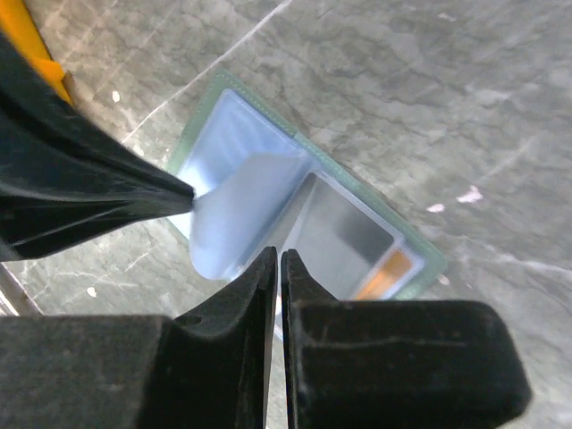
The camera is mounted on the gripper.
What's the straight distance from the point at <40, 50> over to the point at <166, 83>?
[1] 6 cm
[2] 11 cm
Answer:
[2] 11 cm
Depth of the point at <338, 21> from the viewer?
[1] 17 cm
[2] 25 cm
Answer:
[1] 17 cm
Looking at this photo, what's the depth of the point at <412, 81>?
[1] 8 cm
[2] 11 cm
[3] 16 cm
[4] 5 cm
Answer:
[3] 16 cm
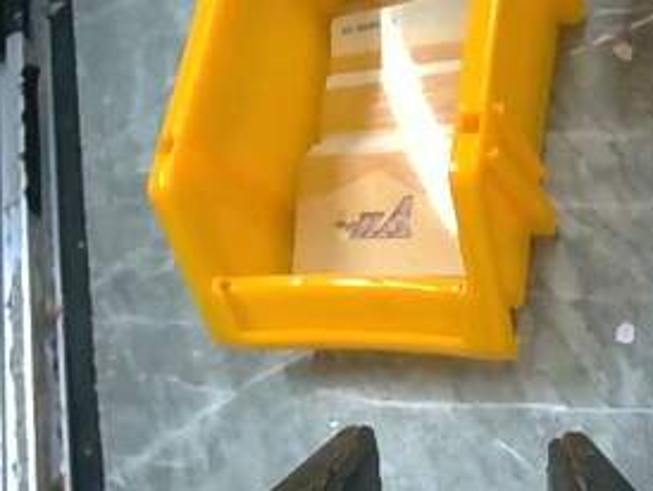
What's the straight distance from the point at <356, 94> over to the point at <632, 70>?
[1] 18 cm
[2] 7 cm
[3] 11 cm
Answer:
[3] 11 cm
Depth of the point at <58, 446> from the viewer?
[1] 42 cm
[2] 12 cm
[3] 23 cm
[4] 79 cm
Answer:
[1] 42 cm
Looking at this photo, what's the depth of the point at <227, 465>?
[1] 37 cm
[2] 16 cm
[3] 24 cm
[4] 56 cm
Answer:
[1] 37 cm
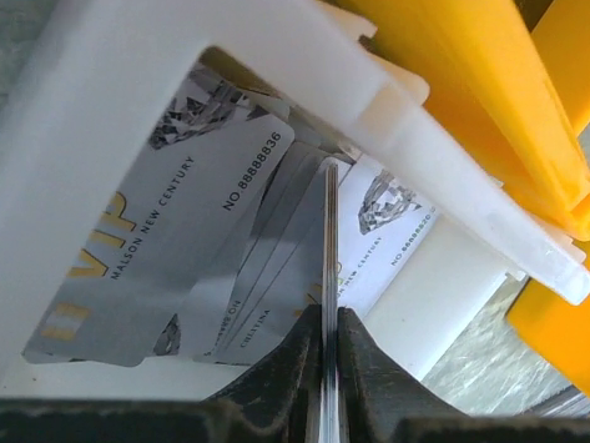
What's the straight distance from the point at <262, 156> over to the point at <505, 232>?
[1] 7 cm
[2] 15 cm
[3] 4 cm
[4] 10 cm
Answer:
[1] 7 cm
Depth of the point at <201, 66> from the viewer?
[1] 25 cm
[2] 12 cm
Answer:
[2] 12 cm
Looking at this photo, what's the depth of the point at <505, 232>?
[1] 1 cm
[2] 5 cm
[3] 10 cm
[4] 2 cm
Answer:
[3] 10 cm
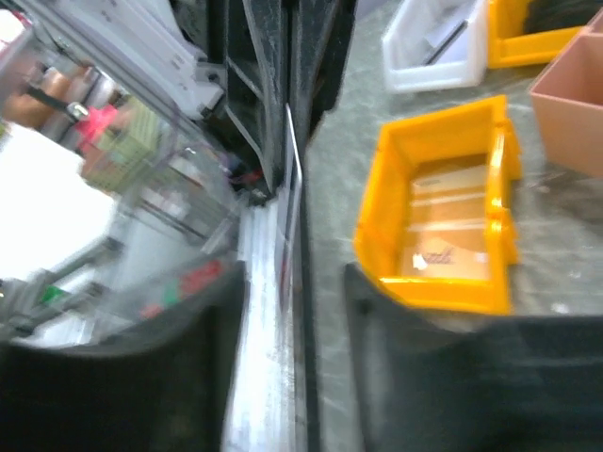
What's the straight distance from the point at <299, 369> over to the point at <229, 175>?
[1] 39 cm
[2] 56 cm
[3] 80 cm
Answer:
[1] 39 cm
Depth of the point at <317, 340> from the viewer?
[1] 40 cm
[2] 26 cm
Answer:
[1] 40 cm
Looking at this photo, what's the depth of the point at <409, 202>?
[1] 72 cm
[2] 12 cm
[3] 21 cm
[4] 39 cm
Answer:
[4] 39 cm
